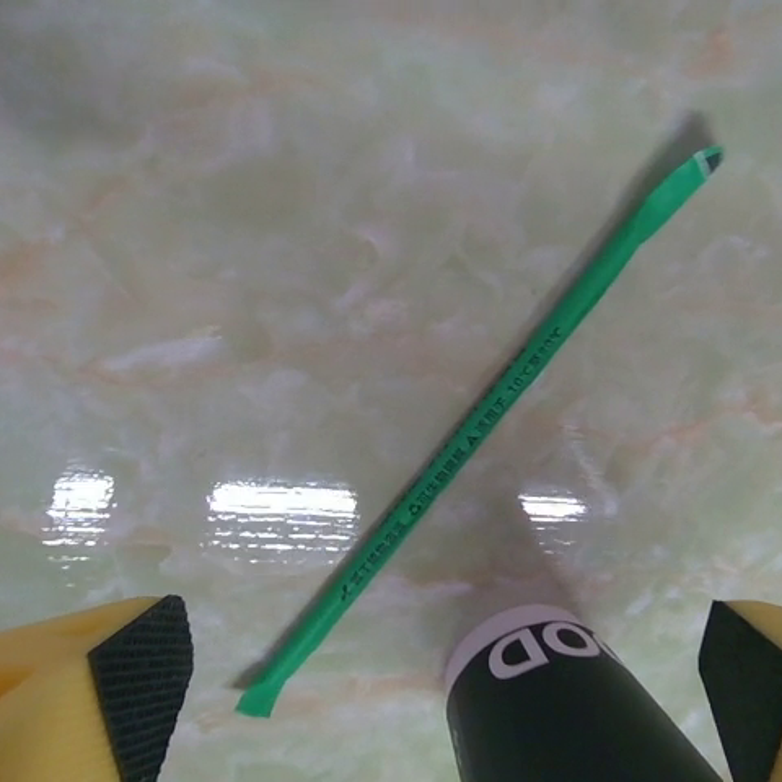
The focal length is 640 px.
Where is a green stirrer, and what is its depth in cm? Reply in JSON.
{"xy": [510, 393], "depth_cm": 20.0}
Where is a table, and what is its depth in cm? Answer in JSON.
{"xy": [243, 245], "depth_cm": 16.8}
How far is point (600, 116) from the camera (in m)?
0.180
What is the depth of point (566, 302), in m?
0.198
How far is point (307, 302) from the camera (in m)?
0.178
